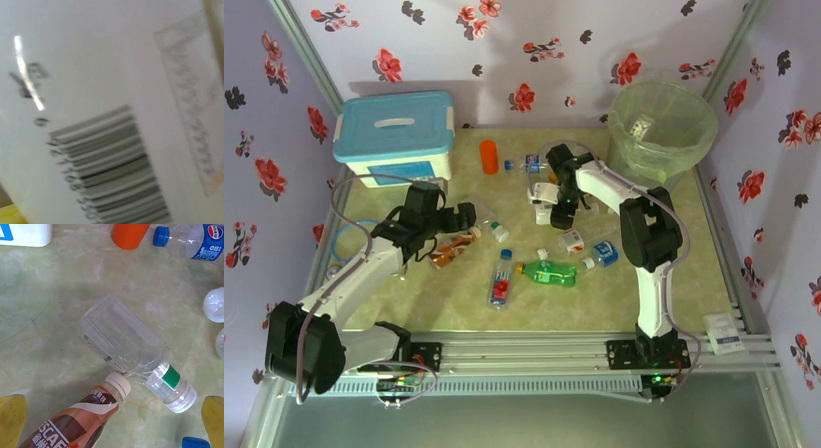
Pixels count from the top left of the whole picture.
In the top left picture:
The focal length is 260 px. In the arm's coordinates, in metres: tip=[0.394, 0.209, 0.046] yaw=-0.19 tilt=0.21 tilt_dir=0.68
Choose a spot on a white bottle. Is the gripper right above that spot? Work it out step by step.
White bottle: at (102, 101)
Spot straight below the gripper: (143, 165)
Gap right in the image: about -0.013 m
Gap up in the image: about 0.050 m
Image right, in the arm's axes = (cos(yaw), sin(yaw)) = (cos(-0.19), sin(-0.19)) = (0.982, -0.189)
Image up, in the arm's axes = (-sin(yaw), cos(yaw)) = (0.189, 0.982)
Move = gap right * image right + gap up * image up = -0.013 * (0.982, -0.189) + 0.050 * (0.189, 0.982) = (-0.003, 0.052) m
Target = tip + move = (0.394, 0.209) + (-0.003, 0.052) = (0.391, 0.261) m
Length of the move = sqrt((-0.003)^2 + 0.052^2) = 0.052 m
Lined up (within 0.02 m)? 0.052 >= 0.02, so no
